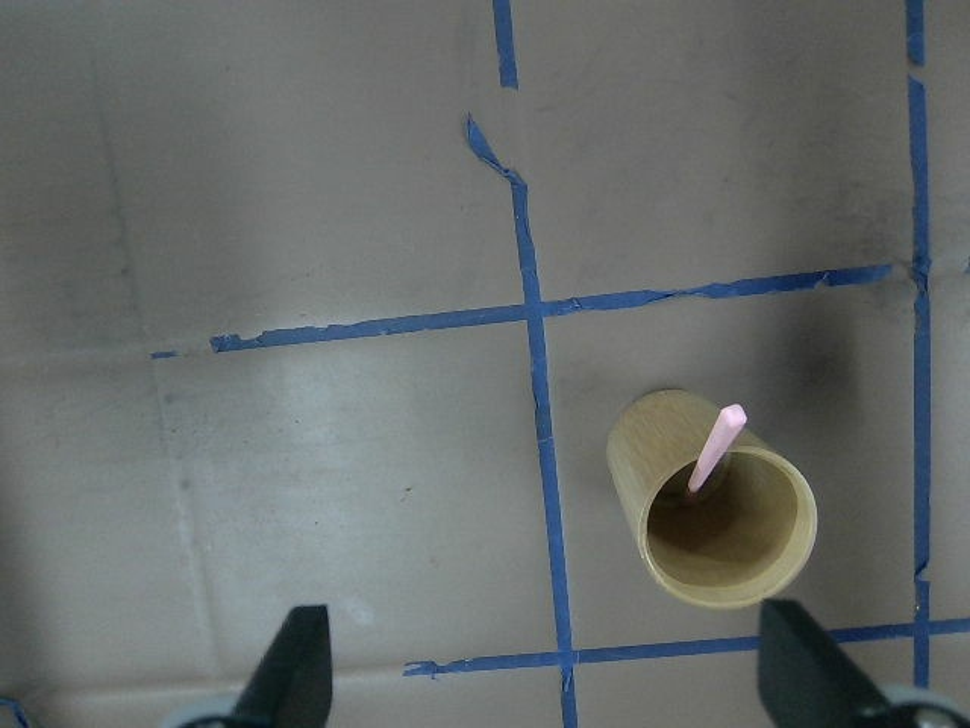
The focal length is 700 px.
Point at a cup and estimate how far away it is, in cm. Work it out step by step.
Position in the image: (725, 545)
Edges: (610, 437), (794, 575)
Apparent size = √((794 − 610)² + (575 − 437)²) = 230 px
Actual size ≈ 13.1 cm
Depth = focal length × actual size ÷ apparent size = 700 × 13.1 ÷ 230 = 39.9 cm
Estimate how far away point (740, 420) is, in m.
0.236
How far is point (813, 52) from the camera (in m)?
0.408
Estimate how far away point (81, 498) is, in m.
0.474
